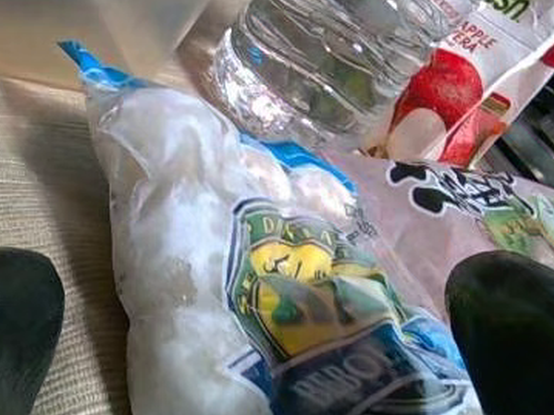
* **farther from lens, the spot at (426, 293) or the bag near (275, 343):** the spot at (426, 293)
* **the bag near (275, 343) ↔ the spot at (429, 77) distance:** 0.17 metres
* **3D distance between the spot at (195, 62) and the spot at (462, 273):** 0.15 metres
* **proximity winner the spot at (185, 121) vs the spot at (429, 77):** the spot at (185, 121)
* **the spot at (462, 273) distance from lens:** 0.10 metres
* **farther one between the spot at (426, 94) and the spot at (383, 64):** the spot at (426, 94)
